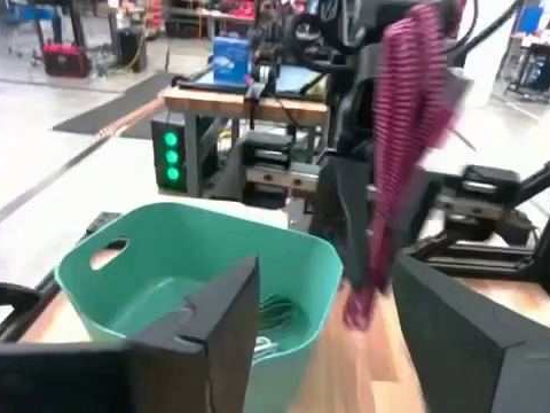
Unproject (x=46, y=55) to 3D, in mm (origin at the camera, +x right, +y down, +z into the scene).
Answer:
(-2846, -1882, 4829)

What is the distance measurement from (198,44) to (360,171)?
5794mm

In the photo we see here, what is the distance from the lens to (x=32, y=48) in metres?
5.215

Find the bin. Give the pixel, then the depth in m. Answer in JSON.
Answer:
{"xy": [163, 248], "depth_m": 0.500}

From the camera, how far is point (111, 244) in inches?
18.57

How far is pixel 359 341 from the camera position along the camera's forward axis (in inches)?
18.42

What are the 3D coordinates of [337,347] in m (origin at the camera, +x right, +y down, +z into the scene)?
(0.079, 0.176, 0.459)

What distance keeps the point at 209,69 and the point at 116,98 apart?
2952mm

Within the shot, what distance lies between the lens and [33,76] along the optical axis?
5.051 metres

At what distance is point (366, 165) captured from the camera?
26.0 centimetres

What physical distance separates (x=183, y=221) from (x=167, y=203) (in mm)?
30

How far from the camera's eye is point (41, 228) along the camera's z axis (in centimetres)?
220.6

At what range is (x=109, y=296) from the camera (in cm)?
45.5

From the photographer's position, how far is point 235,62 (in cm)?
178.9

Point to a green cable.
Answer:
(276, 316)

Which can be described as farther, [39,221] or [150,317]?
[39,221]

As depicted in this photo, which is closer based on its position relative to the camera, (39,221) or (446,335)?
(446,335)

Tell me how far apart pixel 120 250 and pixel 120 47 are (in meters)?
5.386

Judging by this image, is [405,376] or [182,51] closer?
[405,376]
